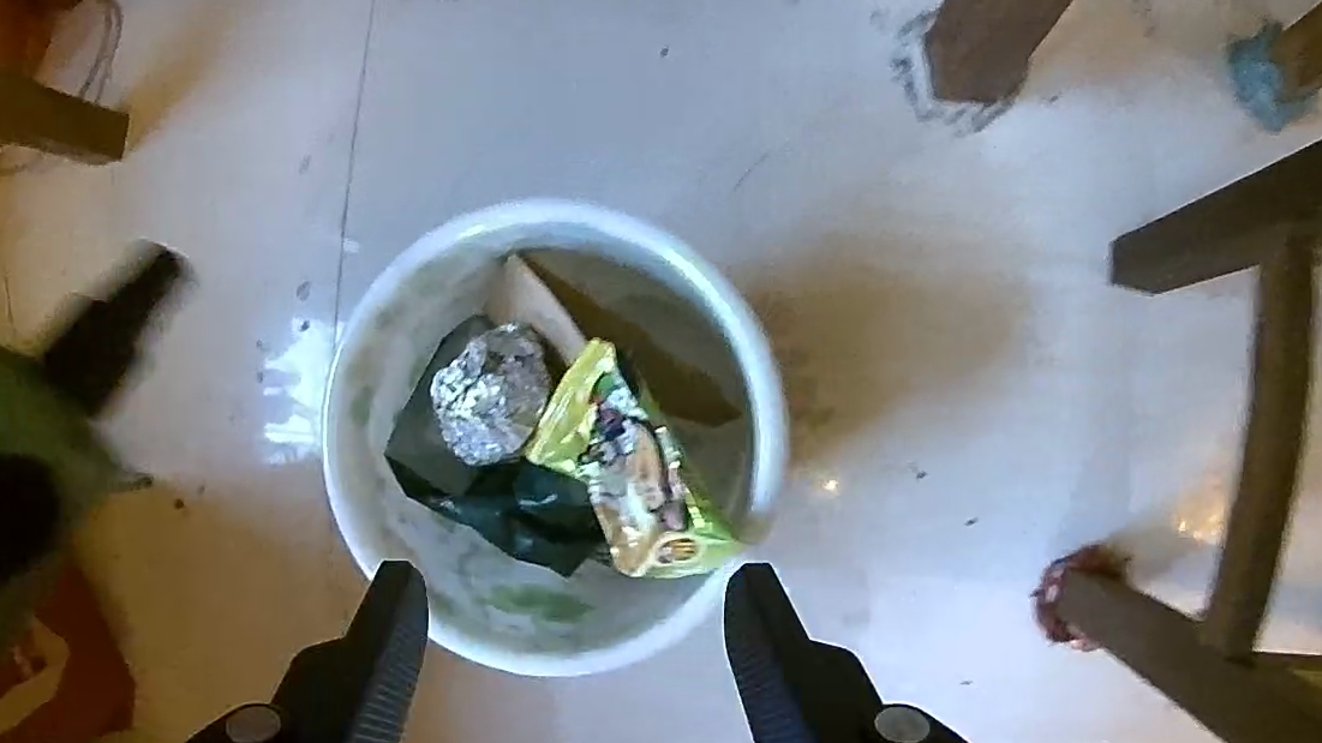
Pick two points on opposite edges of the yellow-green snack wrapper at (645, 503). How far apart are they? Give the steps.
Real span ≈ 8.8 cm
Endpoints: (557, 386), (698, 573)
Apparent span = √((698 - 557)² + (573 - 386)²) = 234 px
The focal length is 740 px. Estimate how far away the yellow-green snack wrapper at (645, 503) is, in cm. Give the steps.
Distance = focal length × real span / apparent span = 740 × 8.8 / 234 = 27.8 cm
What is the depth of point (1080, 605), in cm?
33.4
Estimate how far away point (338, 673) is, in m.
0.089
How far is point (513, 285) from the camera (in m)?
0.303
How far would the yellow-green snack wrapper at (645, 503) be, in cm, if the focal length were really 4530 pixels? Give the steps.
Distance = focal length × real span / apparent span = 4530 × 8.8 / 234 = 170.4 cm
